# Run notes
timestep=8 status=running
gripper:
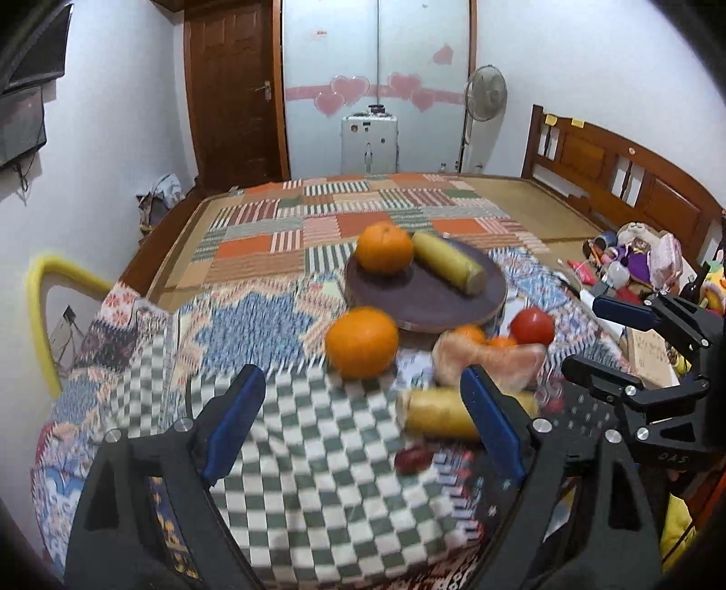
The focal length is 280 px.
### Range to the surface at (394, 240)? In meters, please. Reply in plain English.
Looking through the camera, the surface at (394, 240) is about 0.31m away.

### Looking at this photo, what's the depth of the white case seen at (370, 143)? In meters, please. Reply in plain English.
The distance between the lens and the white case seen at (370, 143) is 1.60m.

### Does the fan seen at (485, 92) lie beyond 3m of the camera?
no

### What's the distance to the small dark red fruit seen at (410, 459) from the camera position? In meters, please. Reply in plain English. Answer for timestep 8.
The small dark red fruit seen at (410, 459) is at a depth of 0.17m.

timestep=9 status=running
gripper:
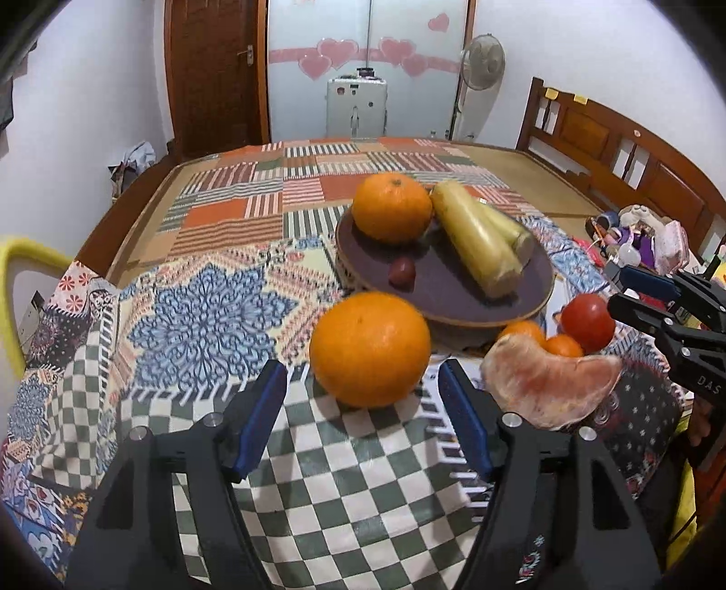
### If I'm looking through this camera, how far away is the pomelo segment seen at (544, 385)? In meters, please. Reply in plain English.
Seen from the camera, the pomelo segment seen at (544, 385) lies at a depth of 0.12m.

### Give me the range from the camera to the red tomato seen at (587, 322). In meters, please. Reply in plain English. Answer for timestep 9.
Seen from the camera, the red tomato seen at (587, 322) lies at a depth of 0.15m.

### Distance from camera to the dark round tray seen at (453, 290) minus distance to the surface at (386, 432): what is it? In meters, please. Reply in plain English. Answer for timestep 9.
The range offset of the dark round tray seen at (453, 290) beyond the surface at (386, 432) is 0.07m.

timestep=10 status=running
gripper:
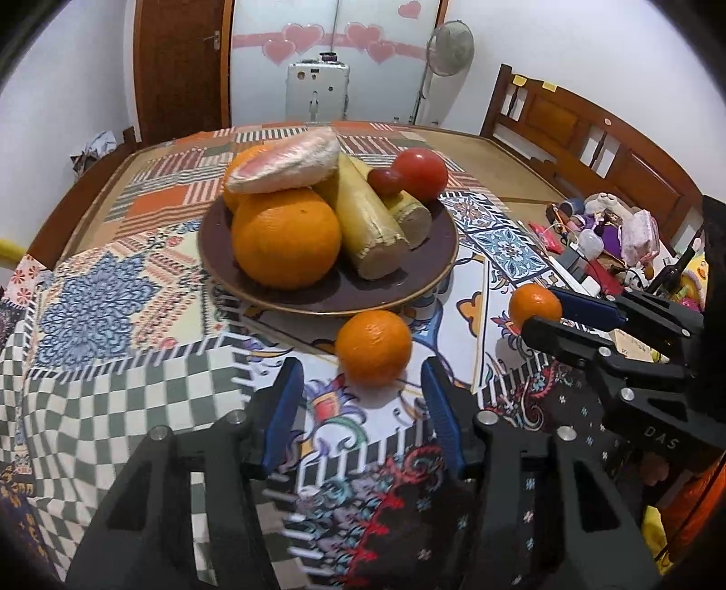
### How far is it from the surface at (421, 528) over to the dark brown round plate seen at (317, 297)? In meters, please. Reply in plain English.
The surface at (421, 528) and the dark brown round plate seen at (317, 297) are 0.13m apart.

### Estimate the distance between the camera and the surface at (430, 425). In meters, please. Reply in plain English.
The distance from the camera to the surface at (430, 425) is 0.13m.

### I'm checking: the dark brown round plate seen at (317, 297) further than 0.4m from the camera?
no

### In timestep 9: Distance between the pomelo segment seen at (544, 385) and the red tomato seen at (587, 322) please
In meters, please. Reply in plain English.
From the pomelo segment seen at (544, 385) to the red tomato seen at (587, 322) it is 0.08m.

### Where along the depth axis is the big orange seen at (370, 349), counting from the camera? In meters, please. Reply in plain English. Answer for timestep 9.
The big orange seen at (370, 349) sits 0.12m from the camera.

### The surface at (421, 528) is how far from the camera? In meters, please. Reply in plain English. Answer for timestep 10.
From where the picture was taken, the surface at (421, 528) is about 0.09m away.

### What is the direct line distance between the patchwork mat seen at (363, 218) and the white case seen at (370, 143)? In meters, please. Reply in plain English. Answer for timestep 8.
The segment joining the patchwork mat seen at (363, 218) and the white case seen at (370, 143) has a length of 0.98m.

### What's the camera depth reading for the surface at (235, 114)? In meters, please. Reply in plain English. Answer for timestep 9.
The camera is separated from the surface at (235, 114) by 1.90m.

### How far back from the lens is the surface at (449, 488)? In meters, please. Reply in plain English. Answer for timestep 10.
The surface at (449, 488) sits 0.10m from the camera.

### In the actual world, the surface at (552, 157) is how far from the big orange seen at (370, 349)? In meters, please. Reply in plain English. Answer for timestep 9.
The surface at (552, 157) and the big orange seen at (370, 349) sit about 1.69m from each other.

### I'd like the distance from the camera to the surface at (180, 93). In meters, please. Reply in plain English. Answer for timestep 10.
The camera sees the surface at (180, 93) at a depth of 1.52m.

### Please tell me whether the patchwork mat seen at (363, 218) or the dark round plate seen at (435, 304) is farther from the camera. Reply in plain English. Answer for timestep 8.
Of the patchwork mat seen at (363, 218) and the dark round plate seen at (435, 304), the one farther from the camera is the patchwork mat.

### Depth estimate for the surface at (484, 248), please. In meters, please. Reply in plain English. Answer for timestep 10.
Measured from the camera, the surface at (484, 248) is 0.24m away.

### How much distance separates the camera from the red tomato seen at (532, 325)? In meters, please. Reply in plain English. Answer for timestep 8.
From where the picture was taken, the red tomato seen at (532, 325) is about 0.23m away.

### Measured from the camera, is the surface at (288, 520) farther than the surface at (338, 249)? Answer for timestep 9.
no

